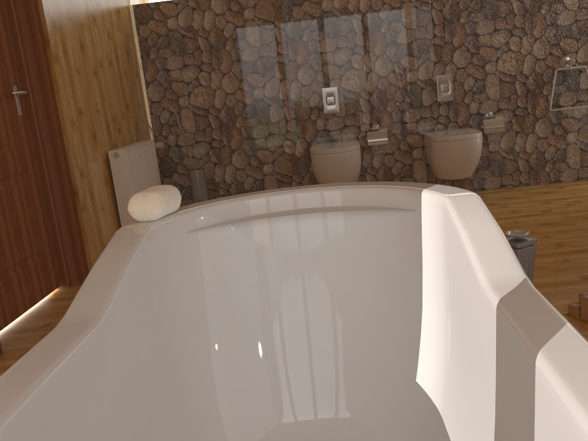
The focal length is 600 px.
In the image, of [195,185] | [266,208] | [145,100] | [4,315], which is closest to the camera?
[266,208]

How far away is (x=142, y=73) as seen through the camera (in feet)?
15.5

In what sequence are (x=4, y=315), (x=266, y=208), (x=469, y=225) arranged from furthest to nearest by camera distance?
1. (x=4, y=315)
2. (x=266, y=208)
3. (x=469, y=225)

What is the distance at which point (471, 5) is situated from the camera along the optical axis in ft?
14.7

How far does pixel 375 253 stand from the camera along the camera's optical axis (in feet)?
5.40

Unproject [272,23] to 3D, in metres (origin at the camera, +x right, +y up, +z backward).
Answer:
(-0.16, 1.50, -4.59)

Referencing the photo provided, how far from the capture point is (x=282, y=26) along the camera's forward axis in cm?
459

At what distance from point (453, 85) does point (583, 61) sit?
0.98 meters

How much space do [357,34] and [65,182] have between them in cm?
244

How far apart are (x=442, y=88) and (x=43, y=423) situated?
421 centimetres

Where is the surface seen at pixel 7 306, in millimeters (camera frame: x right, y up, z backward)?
(-1362, -408, -2914)

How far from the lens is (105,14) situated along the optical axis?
4.10 metres

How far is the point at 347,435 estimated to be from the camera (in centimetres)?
161

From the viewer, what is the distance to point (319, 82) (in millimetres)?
4663

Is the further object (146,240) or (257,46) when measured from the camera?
(257,46)

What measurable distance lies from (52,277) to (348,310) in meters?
2.24

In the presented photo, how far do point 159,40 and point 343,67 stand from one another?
4.71 feet

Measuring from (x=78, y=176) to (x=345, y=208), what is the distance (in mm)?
2283

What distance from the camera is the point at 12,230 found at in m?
3.02

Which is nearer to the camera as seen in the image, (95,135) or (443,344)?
(443,344)

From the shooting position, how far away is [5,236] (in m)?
2.95

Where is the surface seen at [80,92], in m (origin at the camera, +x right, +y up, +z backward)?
(-1.26, 0.76, -3.58)
